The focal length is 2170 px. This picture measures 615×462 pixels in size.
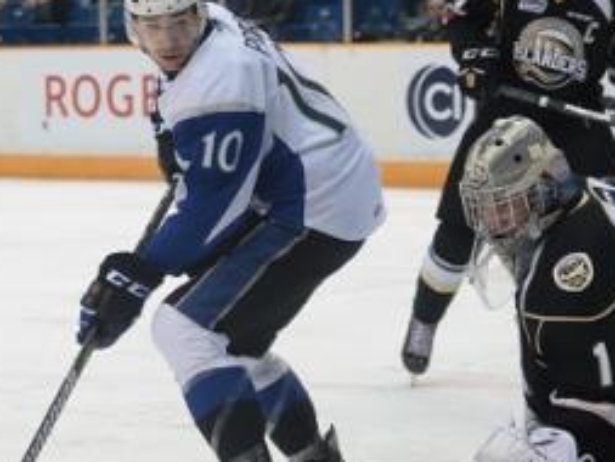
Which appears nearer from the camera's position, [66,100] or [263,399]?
[263,399]

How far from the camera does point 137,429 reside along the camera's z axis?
16.8 feet

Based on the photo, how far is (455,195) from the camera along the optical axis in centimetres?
546

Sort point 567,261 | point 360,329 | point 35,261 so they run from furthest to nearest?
point 35,261 → point 360,329 → point 567,261

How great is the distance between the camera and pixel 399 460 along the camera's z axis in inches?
186

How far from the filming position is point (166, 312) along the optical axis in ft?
12.4

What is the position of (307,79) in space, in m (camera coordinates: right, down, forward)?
(0.00, -0.28, 3.96)

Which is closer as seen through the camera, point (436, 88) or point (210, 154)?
point (210, 154)

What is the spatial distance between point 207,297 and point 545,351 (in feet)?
2.91

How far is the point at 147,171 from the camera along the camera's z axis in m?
13.0

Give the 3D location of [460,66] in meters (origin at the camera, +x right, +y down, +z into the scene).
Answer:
(0.41, -0.44, 5.78)

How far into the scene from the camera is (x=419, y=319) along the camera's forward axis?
5.68 m

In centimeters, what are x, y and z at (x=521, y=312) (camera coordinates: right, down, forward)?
(30, 12, 308)

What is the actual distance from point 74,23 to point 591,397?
10.6 m

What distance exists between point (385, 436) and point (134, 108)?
324 inches

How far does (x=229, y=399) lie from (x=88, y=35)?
9.69 meters

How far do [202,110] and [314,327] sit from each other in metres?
3.28

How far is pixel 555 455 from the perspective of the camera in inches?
115

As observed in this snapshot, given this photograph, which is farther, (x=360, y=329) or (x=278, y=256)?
(x=360, y=329)

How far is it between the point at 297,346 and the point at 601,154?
1.23 meters

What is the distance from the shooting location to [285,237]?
12.6 feet

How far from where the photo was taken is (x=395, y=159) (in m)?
12.2

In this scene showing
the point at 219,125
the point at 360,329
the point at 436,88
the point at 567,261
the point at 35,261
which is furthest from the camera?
the point at 436,88
